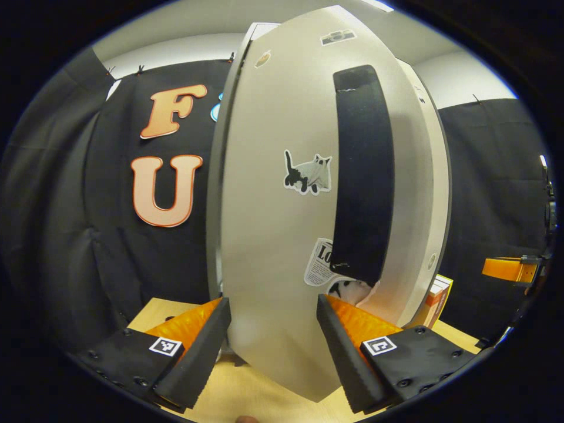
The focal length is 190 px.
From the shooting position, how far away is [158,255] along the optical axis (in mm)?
601

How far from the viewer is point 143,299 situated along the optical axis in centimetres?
58.9

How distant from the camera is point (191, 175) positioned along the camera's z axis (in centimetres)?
59.9

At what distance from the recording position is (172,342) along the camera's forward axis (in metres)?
0.06

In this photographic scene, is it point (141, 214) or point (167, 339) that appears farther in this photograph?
point (141, 214)

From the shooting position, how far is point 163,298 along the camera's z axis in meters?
0.61

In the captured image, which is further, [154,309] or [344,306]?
[154,309]

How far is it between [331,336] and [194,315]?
0.302 ft

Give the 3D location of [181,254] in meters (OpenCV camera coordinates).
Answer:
(-0.377, 0.183, 0.621)

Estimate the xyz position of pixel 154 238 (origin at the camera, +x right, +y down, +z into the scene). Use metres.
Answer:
(-0.486, 0.115, 0.591)

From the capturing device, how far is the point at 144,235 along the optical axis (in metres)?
0.58

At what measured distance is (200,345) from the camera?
2.62 inches

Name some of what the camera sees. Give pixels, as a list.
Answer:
- door (412, 235)
- long black handle strip (365, 176)

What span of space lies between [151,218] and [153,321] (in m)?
0.45

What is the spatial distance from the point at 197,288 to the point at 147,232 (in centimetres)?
32.1

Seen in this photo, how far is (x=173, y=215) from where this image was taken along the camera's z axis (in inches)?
23.59

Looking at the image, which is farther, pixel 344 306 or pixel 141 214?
pixel 141 214

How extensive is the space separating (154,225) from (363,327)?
28.69 inches
